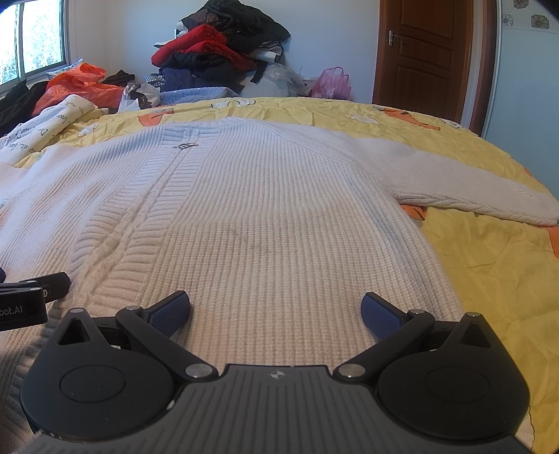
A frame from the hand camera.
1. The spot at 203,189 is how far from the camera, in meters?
about 0.235 m
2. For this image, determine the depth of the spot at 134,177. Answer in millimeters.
about 260 mm
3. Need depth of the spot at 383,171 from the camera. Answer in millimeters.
about 264 mm
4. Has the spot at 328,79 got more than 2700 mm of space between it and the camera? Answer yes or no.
no
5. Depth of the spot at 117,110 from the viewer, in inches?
about 26.4 in
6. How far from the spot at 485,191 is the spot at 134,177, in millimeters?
about 436 mm
